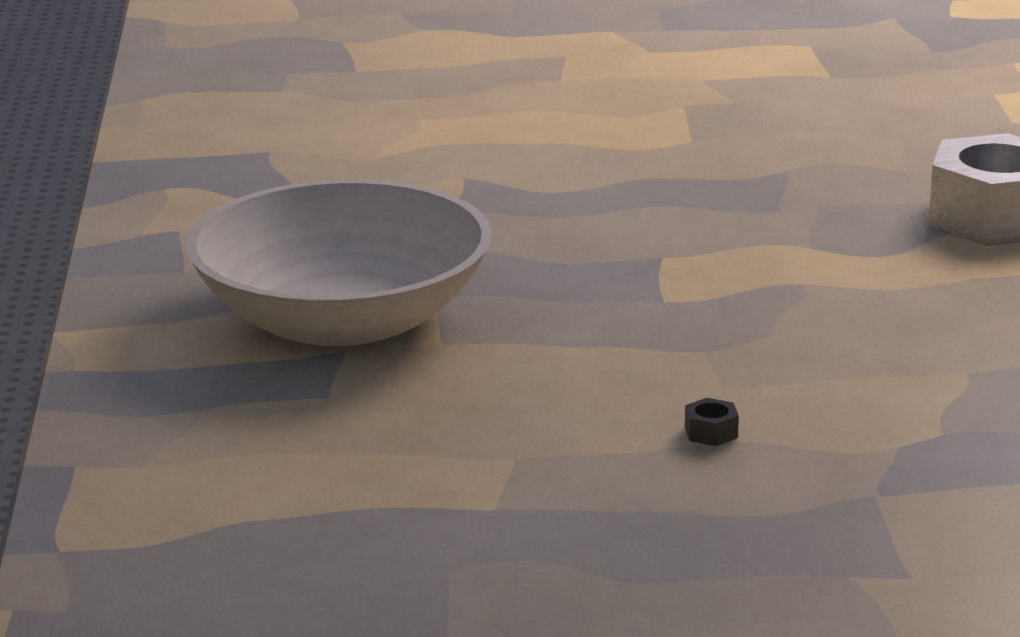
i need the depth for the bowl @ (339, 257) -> Approx. 72.9 centimeters.
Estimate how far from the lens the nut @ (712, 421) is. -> Approx. 63.0 centimeters.
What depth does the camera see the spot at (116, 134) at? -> Approx. 84.3 centimeters.
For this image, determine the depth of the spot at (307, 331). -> Approx. 67.1 centimeters.
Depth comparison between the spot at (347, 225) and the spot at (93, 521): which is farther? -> The spot at (347, 225).
